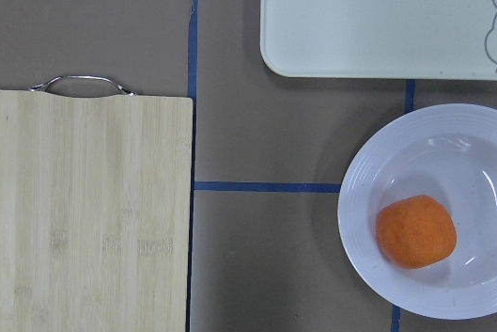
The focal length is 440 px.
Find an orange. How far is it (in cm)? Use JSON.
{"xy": [415, 231], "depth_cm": 45.1}
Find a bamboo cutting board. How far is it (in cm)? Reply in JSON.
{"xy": [79, 181], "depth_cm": 46.6}
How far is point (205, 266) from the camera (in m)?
0.490
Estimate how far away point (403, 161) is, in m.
0.462
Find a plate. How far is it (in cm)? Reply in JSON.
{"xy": [442, 151], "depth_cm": 46.7}
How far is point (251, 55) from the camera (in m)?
0.474
